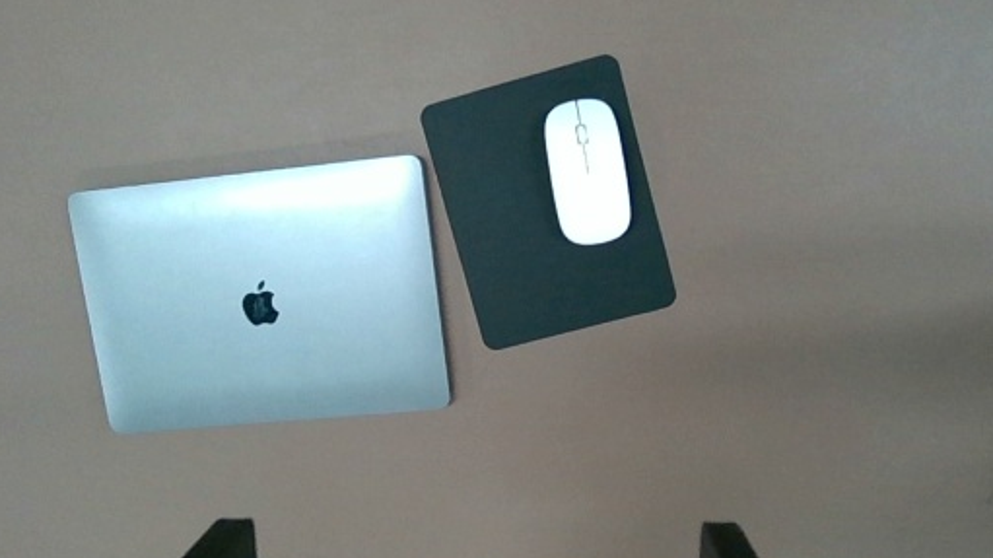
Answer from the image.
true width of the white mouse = 2.3 inches
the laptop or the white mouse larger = the laptop
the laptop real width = 8.3 inches
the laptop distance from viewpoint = 24.9 inches
